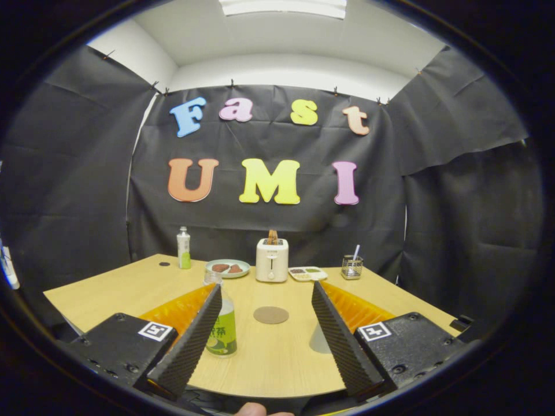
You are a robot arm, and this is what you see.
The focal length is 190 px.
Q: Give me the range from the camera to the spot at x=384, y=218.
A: 99.7 cm
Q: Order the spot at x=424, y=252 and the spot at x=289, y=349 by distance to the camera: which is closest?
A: the spot at x=289, y=349
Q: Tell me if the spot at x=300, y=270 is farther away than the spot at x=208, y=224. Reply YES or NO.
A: NO
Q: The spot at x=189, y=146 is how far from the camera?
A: 95.4 cm
